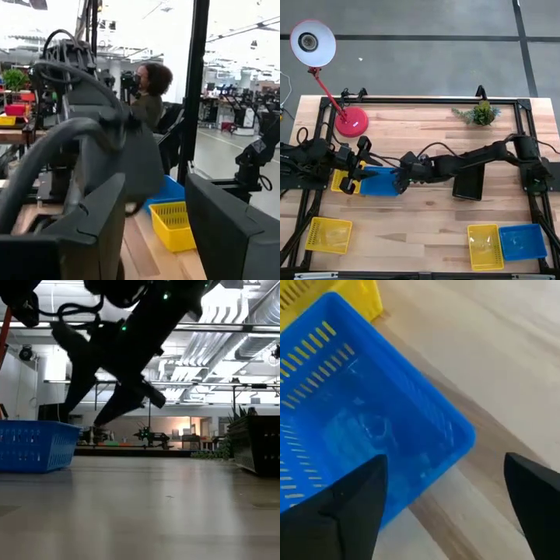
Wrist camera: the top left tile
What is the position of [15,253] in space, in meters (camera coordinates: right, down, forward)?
(-0.017, 0.015, 0.033)

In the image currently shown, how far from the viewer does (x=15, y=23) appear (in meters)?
4.501

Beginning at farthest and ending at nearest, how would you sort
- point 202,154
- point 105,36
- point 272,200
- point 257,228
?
point 105,36 > point 202,154 > point 272,200 > point 257,228

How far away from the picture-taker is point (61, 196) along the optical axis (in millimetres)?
665

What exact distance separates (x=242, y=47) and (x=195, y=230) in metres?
5.609

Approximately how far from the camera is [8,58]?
4662 millimetres

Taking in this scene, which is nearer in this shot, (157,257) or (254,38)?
(157,257)

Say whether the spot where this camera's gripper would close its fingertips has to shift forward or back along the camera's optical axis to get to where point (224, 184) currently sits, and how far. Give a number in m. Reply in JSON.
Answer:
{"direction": "forward", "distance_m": 0.731}

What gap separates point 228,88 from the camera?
521.1 cm

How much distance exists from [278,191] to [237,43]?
3.107m

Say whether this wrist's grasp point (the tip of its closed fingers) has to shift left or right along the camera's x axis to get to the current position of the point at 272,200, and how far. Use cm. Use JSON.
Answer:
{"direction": "right", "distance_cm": 152.8}

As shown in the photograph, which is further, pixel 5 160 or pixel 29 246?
pixel 5 160

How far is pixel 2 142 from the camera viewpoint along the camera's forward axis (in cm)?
153.8

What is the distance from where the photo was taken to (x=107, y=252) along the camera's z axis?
0.066 meters

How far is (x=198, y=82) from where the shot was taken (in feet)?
2.345

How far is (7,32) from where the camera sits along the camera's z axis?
453.0 cm

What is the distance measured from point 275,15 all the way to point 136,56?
2.649 m

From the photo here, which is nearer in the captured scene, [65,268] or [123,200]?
[65,268]

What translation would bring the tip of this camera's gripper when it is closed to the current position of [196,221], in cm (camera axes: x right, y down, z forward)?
(1.2, 0.9, -2.0)

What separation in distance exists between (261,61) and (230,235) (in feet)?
18.974

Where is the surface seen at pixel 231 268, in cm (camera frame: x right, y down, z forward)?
(2.4, 3.4, 6.7)

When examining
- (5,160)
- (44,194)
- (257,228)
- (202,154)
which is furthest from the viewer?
(202,154)

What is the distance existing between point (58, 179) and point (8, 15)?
194.31 inches

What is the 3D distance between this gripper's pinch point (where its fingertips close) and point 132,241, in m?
0.458

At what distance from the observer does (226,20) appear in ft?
15.649

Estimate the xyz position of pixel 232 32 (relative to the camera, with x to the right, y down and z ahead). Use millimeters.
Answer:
(1760, -2046, 4835)

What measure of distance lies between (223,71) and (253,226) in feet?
18.356
